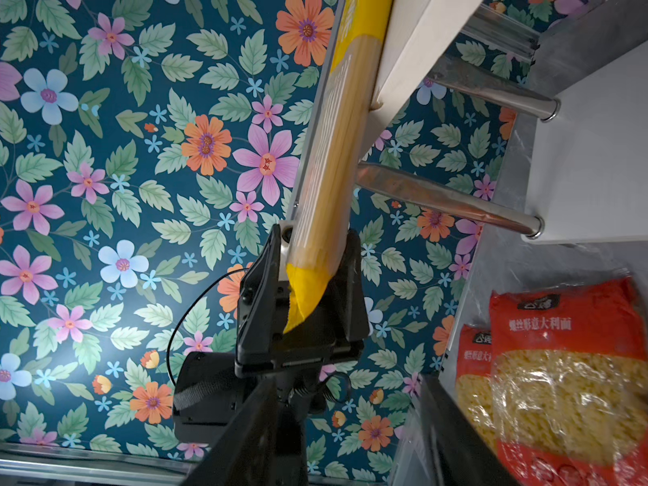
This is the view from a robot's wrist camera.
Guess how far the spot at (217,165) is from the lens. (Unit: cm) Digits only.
54.8
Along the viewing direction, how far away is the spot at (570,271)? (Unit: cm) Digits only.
34.9
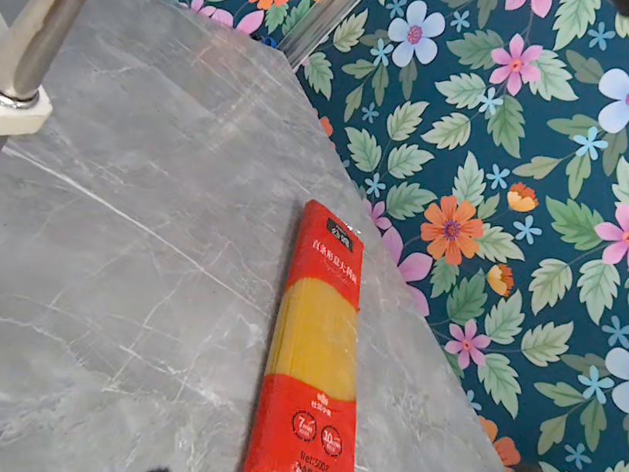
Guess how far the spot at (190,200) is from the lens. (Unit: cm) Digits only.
45.8
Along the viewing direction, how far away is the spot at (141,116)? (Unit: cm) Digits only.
46.9
